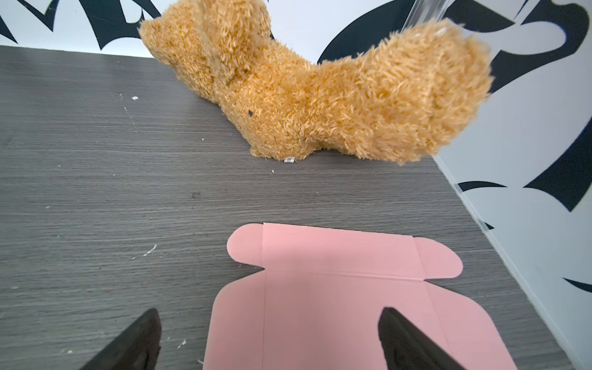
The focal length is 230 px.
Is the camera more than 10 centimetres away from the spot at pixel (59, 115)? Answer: Yes
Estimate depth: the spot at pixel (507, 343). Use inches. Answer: 7.7 inches
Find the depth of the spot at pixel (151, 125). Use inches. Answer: 10.1 inches
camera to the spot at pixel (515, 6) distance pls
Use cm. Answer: 30.7 centimetres
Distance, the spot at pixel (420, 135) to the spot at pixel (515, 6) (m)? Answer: 0.307 metres
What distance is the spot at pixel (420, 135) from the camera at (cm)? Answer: 13.8 centimetres
